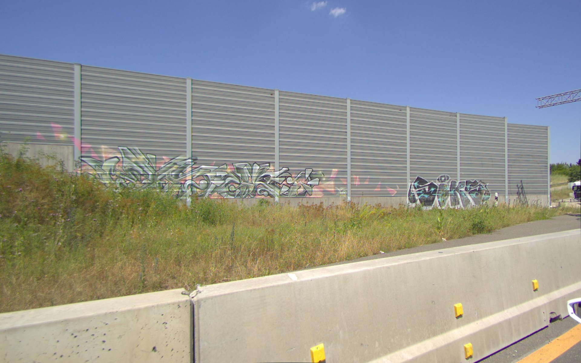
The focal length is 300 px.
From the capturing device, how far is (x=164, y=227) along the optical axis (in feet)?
24.0

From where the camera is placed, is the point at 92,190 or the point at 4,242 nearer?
the point at 4,242

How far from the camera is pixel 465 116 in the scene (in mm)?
19010

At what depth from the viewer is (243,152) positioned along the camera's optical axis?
13.7 metres

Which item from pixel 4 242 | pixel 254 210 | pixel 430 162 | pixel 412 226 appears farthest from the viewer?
pixel 430 162

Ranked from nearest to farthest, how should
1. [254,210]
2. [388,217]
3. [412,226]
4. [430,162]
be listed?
1. [412,226]
2. [388,217]
3. [254,210]
4. [430,162]

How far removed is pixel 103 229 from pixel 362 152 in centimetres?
1259

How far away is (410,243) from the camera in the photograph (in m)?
8.19

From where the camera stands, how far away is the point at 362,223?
1007 centimetres

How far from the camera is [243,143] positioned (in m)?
13.7

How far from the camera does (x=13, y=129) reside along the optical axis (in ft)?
34.7

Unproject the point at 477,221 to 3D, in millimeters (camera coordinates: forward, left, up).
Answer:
(10956, -6785, -1329)

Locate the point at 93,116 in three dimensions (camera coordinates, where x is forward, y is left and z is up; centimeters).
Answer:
(1151, 767, 248)

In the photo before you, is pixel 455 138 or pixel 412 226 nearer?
pixel 412 226

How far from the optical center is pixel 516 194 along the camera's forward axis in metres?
20.3

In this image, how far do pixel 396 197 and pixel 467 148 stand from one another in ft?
20.8

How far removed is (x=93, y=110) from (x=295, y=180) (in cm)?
878

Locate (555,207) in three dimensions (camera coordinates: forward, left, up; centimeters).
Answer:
(1783, -1575, -140)

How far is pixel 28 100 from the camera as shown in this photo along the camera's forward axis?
35.1 ft

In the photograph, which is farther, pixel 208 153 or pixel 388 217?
pixel 208 153

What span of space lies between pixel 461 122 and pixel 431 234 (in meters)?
12.9

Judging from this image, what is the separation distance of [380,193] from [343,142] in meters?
3.50

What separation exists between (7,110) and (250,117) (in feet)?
28.7
